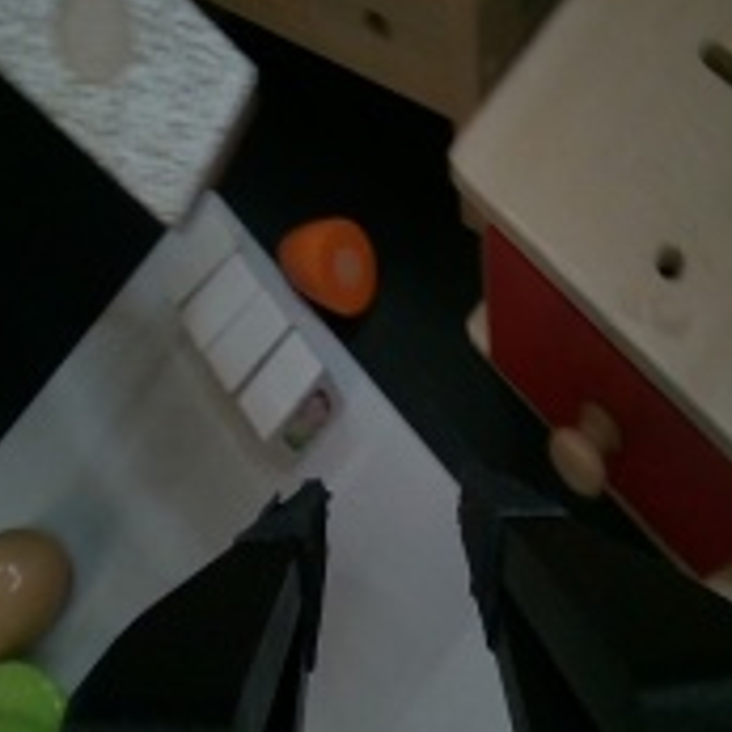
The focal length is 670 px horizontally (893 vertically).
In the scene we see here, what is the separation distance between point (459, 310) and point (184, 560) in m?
0.164

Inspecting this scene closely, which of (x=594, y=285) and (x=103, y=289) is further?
(x=103, y=289)

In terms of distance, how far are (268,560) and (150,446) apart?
258 millimetres

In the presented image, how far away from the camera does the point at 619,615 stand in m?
0.084

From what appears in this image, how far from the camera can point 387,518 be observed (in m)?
0.317

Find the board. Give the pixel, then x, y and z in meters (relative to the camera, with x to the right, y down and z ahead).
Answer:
(141,522), at (-0.113, 0.059, 0.331)

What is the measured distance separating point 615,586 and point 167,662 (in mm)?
60

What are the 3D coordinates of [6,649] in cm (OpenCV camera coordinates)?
(-16.3, 9.6, 29.1)

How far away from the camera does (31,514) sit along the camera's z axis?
34.1 cm

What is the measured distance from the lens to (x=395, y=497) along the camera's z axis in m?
0.320

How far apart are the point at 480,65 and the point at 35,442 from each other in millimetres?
273

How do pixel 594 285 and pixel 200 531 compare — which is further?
pixel 200 531

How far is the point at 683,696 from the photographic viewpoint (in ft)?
0.232

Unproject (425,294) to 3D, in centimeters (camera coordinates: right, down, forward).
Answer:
(3.0, -2.7, 33.9)

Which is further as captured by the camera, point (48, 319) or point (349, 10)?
point (48, 319)

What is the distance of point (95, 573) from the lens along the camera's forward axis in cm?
32.6

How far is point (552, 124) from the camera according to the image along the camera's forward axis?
0.642ft

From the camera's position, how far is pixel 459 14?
0.206 metres
